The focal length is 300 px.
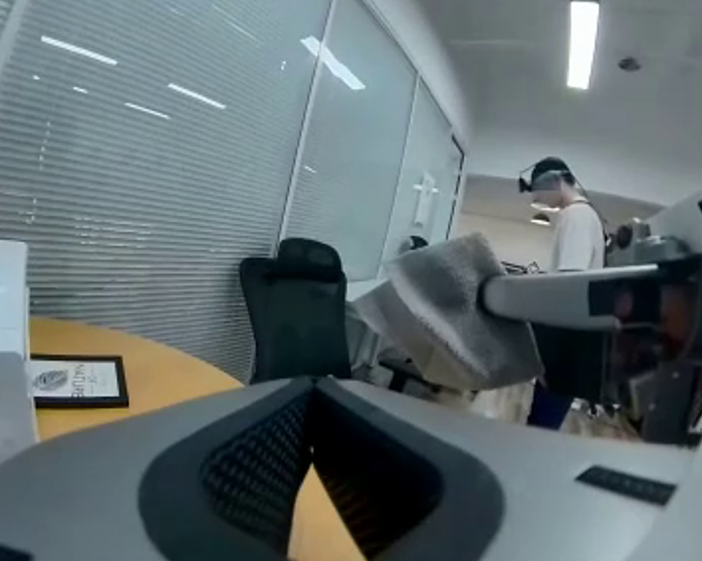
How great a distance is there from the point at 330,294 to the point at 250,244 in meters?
0.41

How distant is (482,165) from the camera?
142.20 inches

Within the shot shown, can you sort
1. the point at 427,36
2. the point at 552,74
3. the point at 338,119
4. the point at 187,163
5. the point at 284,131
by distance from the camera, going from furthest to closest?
the point at 552,74, the point at 427,36, the point at 338,119, the point at 284,131, the point at 187,163

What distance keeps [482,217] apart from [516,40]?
256.4 cm

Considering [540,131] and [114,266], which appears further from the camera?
[540,131]

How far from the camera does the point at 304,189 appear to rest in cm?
131.3

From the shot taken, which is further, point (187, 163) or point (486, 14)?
point (486, 14)

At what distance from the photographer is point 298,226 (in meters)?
1.35

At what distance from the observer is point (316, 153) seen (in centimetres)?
130.3

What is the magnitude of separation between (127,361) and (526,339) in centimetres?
67.4

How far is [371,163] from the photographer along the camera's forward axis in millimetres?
1742

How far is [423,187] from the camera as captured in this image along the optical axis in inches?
101.48

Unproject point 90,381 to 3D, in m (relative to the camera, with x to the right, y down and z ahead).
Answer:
(-0.448, 0.198, 0.407)

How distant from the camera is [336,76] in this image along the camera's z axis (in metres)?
1.25

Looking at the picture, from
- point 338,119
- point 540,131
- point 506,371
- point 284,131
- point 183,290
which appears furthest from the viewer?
point 540,131

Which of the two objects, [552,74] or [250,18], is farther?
[552,74]

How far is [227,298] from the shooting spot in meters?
1.14

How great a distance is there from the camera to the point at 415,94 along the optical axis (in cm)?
200.6

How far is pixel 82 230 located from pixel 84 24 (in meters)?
0.57

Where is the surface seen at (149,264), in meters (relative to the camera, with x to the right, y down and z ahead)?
(-0.636, -0.036, 0.822)

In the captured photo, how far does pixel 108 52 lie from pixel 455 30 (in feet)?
10.42

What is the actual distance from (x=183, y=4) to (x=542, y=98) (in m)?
4.10

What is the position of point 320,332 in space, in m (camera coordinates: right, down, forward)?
(-0.124, 0.215, 1.236)
